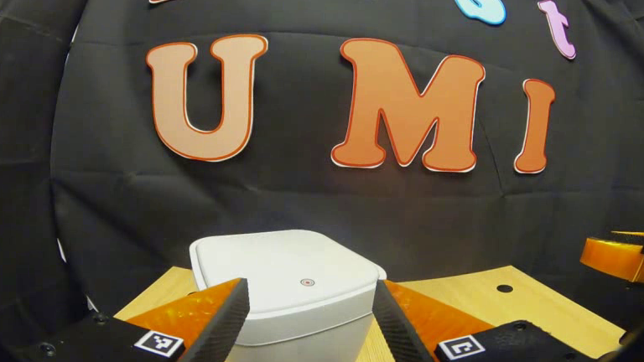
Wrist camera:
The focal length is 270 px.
Looking at this photo, what's the depth of the white garbage bin at (288, 315)? A rough figure will do. Answer: around 23 centimetres
Give an estimate of the distance between pixel (236, 155) and the white garbage bin at (288, 315). A rough figure will do. Answer: around 46 centimetres
Check: pixel (318, 26) nearer than 30 centimetres to camera? Reply YES or NO. Answer: NO
How much distance separates the camera from pixel (355, 142)? A rough figure will do. Answer: around 59 centimetres
What's the camera's distance to pixel (430, 14)? A rough figure will do. Answer: around 51 centimetres
How far is pixel (161, 47) from where the picture was taken? A rough figure will do. Answer: around 50 centimetres
